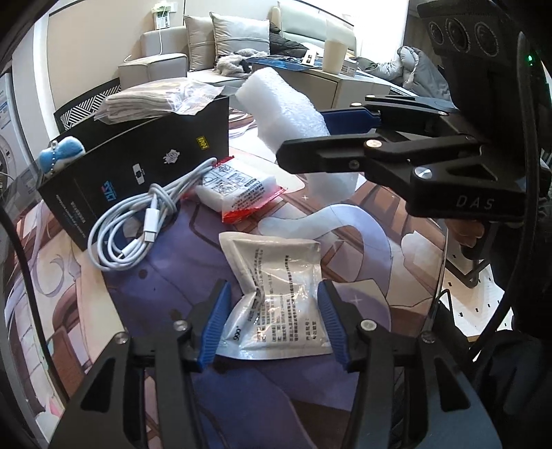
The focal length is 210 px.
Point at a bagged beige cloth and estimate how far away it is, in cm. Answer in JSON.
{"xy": [155, 100], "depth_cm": 12.5}
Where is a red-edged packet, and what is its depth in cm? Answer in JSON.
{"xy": [238, 193], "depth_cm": 15.3}
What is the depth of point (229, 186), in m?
0.158
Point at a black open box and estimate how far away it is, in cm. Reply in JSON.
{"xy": [138, 162], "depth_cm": 13.5}
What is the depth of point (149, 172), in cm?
14.9
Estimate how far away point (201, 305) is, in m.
0.089
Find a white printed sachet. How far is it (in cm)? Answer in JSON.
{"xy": [276, 294], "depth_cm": 12.3}
